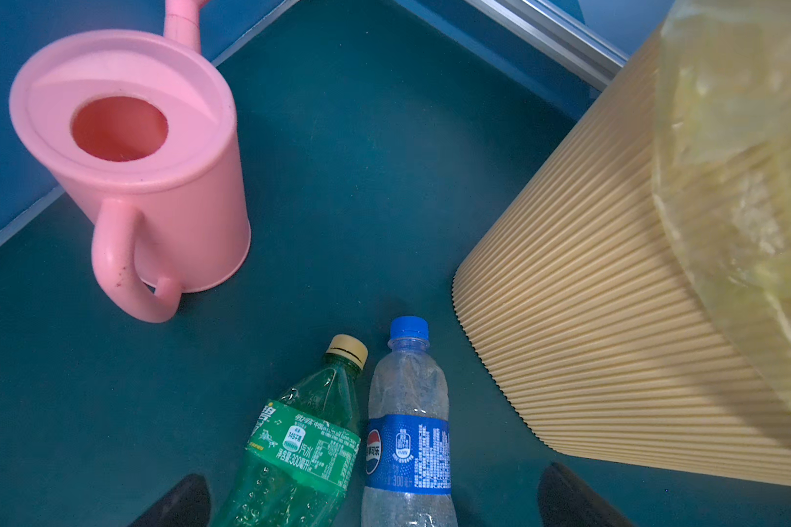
> If the photo is flipped horizontally, on which side of the green bottle at (x=275, y=515) would the pink watering can at (x=123, y=107) appear: right or left?
right
> Would an arrow drawn from the gripper pointing away from the pink watering can at (x=123, y=107) aim to the left or right?
right
> Which half of the frame is the better place to drop a tool that must not touch the green bottle at (x=275, y=515), right or left?
right
